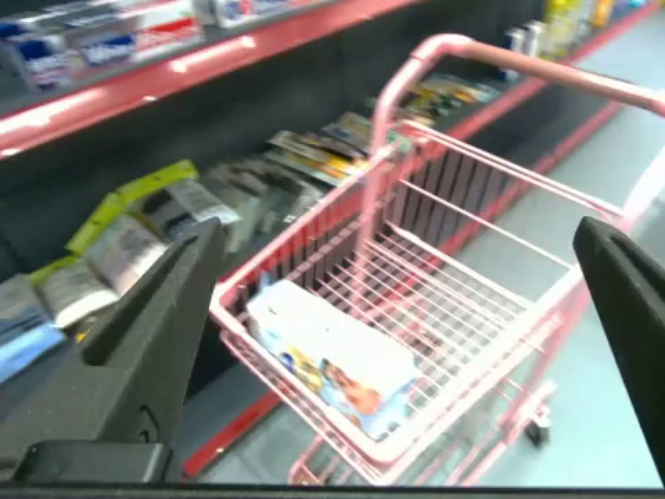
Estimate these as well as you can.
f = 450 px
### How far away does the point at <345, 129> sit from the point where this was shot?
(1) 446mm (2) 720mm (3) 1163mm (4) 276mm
3

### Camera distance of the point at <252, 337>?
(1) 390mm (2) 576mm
2

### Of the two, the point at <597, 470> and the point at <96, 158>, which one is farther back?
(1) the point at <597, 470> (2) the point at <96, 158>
1

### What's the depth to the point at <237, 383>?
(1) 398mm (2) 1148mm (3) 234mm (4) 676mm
2

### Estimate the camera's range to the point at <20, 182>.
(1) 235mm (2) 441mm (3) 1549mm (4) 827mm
4

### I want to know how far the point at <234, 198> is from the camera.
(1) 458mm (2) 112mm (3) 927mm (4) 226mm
3

